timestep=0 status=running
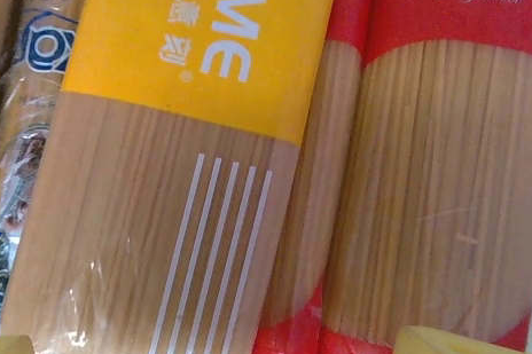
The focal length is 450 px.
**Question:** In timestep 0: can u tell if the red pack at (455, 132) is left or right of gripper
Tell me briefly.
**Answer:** That's right.

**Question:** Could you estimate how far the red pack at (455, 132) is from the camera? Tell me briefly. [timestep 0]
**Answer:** That's 6.1 inches.

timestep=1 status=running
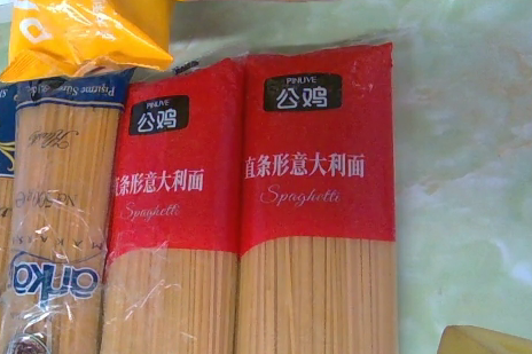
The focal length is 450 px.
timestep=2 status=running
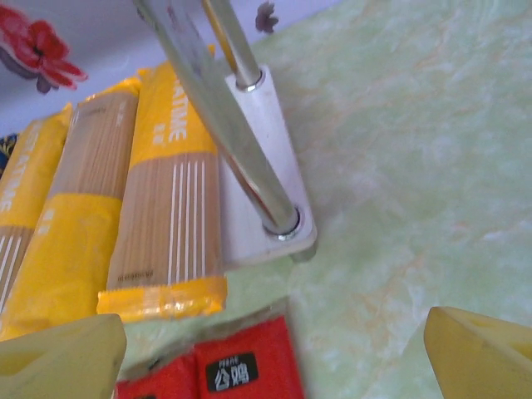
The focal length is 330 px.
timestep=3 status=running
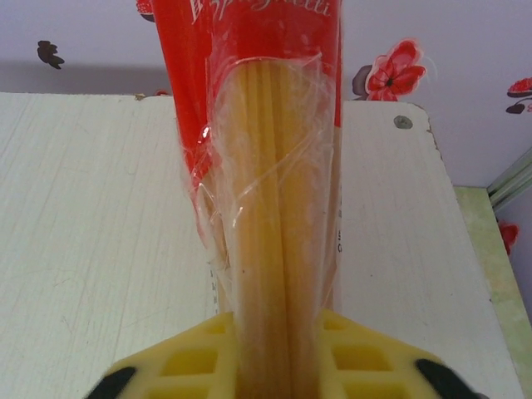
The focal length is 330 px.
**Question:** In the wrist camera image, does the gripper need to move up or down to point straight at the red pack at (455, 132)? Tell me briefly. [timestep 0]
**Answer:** That's a move up.

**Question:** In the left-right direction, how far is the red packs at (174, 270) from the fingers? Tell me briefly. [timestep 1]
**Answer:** Around 0.7 inches left.

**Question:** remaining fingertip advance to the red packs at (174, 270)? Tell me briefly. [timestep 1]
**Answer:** Approximately 4.5 inches.

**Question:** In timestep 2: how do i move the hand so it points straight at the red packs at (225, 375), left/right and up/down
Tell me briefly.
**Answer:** Shift 1.3 inches left and 5.5 inches down.

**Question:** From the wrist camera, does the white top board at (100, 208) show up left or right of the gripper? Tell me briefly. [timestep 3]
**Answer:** I'm going with left.

